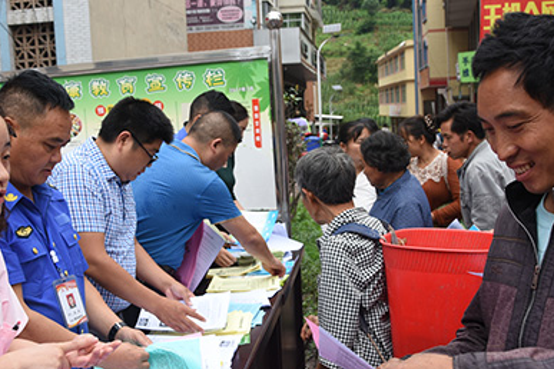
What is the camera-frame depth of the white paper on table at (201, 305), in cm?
236.1
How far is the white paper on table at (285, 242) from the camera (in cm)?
382.2
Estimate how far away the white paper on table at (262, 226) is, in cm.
383.1
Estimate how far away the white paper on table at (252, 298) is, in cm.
270.3
